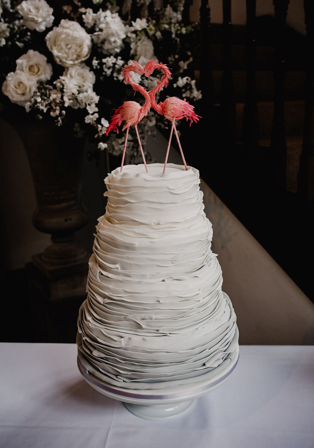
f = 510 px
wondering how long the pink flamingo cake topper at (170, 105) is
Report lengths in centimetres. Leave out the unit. 19.8
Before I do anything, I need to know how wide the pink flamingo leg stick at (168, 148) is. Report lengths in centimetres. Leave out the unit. 0.5
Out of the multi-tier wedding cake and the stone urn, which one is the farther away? stone urn
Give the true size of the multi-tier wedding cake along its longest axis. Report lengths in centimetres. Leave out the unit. 38.1
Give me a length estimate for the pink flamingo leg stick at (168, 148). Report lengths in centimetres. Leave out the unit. 8.7
